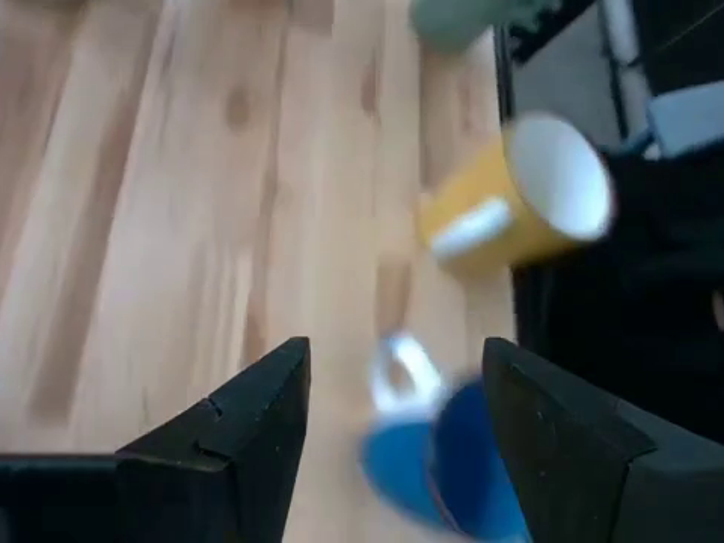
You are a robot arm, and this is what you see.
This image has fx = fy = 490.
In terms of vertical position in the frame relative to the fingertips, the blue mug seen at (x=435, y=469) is further down.
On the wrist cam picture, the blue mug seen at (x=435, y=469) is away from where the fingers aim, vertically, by 106 mm down.
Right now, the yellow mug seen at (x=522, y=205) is 210 mm from the gripper tips.
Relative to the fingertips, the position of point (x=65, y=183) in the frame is higher.
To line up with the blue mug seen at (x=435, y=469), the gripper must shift right.
